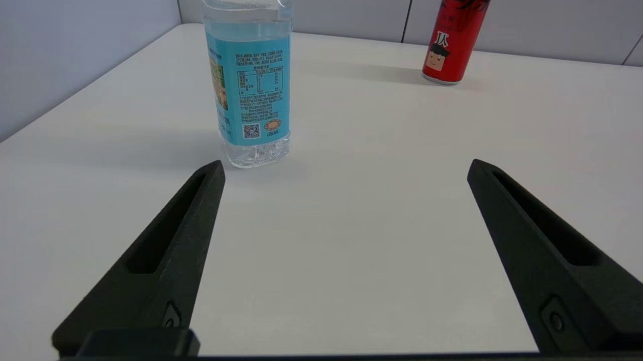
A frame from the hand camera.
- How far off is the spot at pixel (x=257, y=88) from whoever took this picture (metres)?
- 0.239 m
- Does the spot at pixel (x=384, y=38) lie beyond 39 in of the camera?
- No
